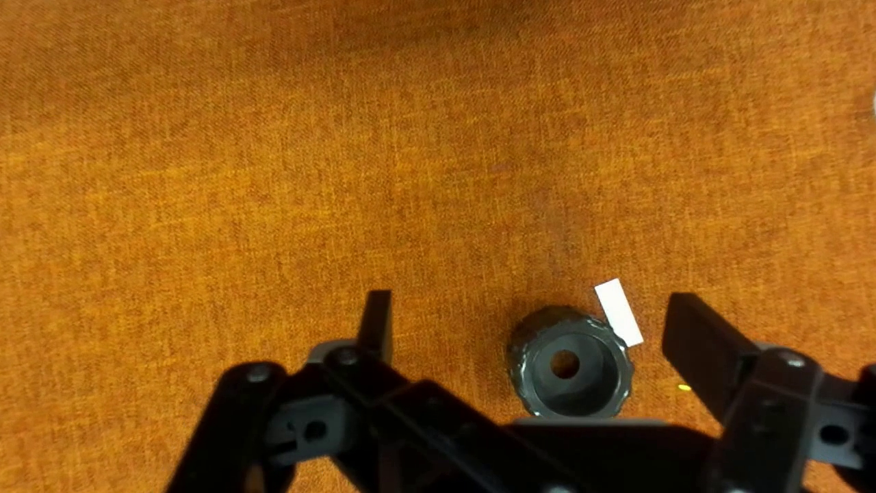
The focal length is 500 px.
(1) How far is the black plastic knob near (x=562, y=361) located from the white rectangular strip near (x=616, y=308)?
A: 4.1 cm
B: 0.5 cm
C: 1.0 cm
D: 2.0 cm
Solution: A: 4.1 cm
